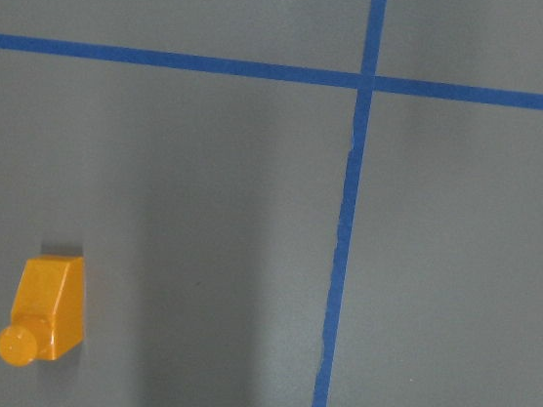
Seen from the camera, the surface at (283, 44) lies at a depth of 30 centimeters.
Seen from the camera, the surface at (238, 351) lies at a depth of 32 centimeters.
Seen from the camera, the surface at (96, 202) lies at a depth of 32 centimeters.
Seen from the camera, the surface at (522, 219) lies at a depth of 30 centimeters.
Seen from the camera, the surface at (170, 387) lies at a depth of 33 centimeters.
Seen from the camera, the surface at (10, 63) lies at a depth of 32 centimeters.
